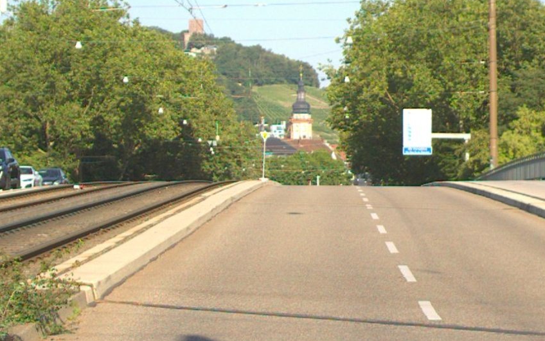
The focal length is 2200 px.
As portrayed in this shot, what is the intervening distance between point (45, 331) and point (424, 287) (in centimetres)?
763

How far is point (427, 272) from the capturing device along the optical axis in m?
26.2

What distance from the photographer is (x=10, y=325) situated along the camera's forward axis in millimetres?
15591

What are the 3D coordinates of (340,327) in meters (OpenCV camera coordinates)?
(0.59, 1.36, 19.11)

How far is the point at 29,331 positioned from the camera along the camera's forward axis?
15.8 m

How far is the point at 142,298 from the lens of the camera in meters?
22.2

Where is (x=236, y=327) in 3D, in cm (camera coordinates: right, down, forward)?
(-31, 133, 1891)

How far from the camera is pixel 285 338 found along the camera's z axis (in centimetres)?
1783

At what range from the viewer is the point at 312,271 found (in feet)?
86.6

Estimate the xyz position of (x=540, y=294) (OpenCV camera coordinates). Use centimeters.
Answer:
(275, 127, 2254)

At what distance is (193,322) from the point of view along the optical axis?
1917 cm

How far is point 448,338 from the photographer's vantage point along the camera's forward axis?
58.9 ft

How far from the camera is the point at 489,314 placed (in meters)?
20.3
